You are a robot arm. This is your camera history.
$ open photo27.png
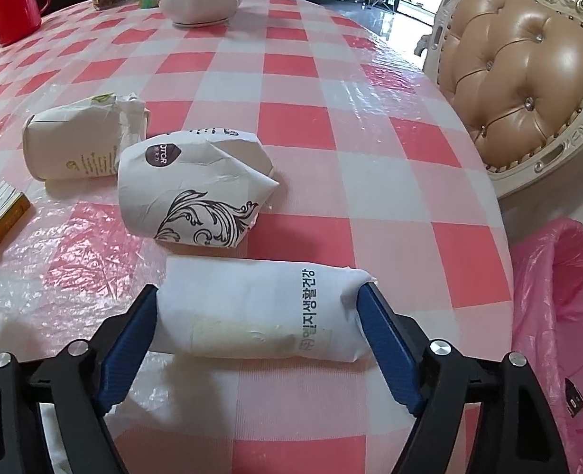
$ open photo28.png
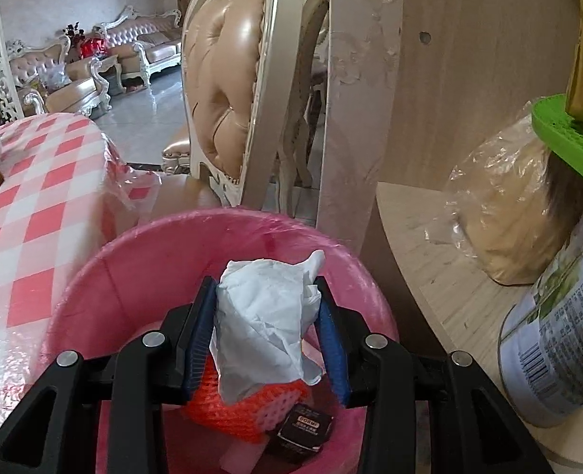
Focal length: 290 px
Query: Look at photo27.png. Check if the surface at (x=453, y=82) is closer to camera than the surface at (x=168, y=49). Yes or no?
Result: no
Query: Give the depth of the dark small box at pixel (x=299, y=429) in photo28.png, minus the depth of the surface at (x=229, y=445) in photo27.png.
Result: 12.0 centimetres
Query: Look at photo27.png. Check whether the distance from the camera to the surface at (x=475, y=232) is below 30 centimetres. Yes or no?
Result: yes
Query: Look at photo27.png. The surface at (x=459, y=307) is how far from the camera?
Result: 14.2 centimetres
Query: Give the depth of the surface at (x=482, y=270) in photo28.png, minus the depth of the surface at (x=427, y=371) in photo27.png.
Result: 11.1 centimetres
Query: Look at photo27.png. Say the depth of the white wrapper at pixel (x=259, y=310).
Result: 10.6 centimetres
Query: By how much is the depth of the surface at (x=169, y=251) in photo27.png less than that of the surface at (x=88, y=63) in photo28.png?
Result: 200.3 centimetres
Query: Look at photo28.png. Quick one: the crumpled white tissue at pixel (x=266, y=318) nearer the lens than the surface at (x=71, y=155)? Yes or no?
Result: yes
